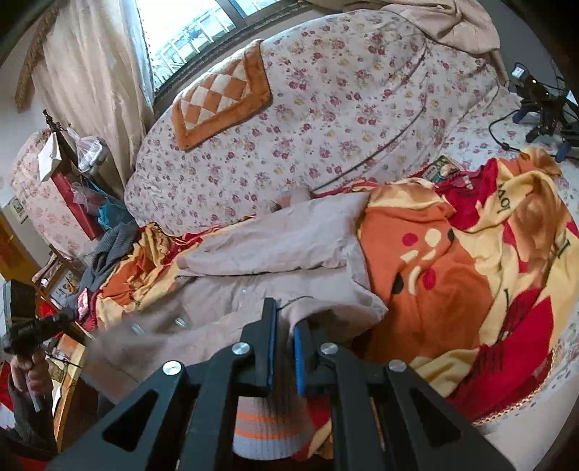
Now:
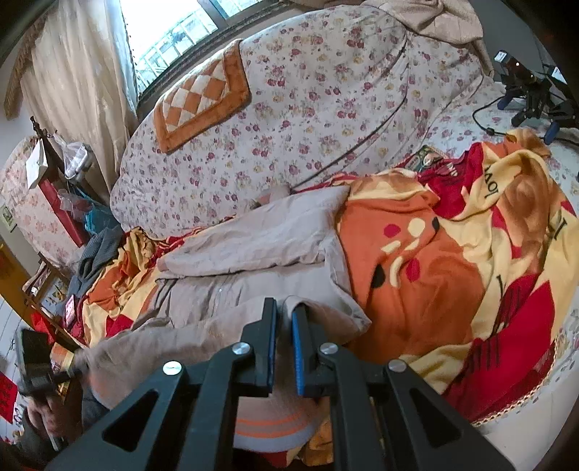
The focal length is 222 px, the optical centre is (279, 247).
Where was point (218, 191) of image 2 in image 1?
[237, 191]
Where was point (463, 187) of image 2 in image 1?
[478, 202]
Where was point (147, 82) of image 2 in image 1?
[163, 78]
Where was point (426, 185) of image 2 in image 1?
[443, 196]
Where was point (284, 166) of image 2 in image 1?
[305, 168]
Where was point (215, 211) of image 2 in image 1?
[233, 210]
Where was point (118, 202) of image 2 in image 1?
[133, 197]
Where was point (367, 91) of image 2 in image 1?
[387, 98]
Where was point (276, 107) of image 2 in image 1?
[297, 110]
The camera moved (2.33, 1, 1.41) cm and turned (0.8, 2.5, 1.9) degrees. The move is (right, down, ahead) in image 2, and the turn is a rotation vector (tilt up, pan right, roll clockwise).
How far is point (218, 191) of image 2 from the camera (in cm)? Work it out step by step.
Same point in image 1: (237, 191)
Lens distortion: small
With the camera's turn undone = (237, 191) rotated by (-0.8, -2.5, -1.9) degrees = (225, 195)
Disparity in x = 225 − 218 = 7 px, too small to triangulate
Estimated depth ≈ 64.7 cm
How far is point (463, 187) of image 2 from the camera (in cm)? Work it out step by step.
Same point in image 1: (478, 202)
Lens distortion: too large to triangulate
Estimated depth ≈ 22.5 cm
